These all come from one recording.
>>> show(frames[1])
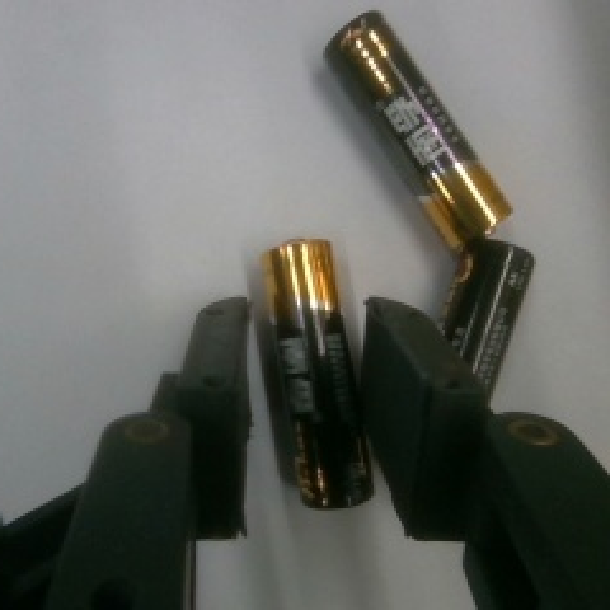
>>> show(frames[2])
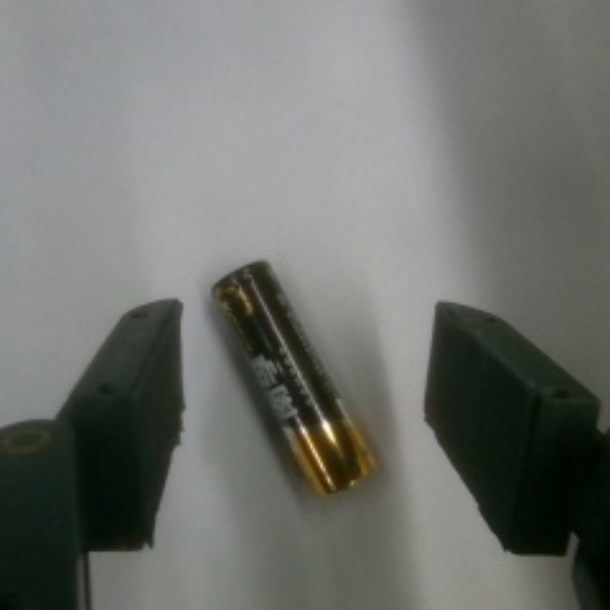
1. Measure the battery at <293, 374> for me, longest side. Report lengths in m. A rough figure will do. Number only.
0.05
